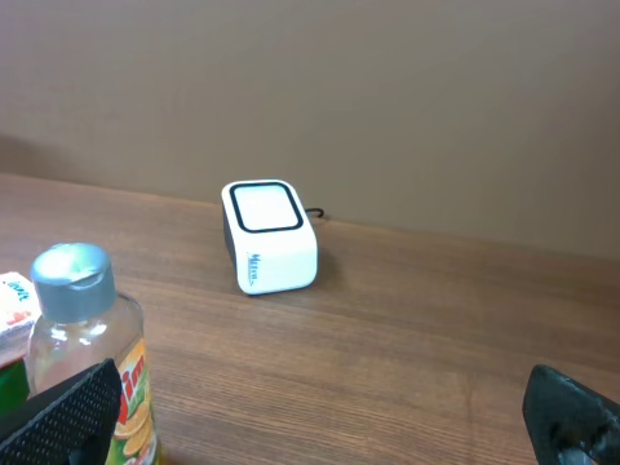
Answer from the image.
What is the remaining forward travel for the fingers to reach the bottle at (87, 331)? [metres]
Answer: Around 0.077 metres.
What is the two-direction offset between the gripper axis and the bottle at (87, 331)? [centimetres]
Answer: 10.5 centimetres left and 4.6 centimetres down.
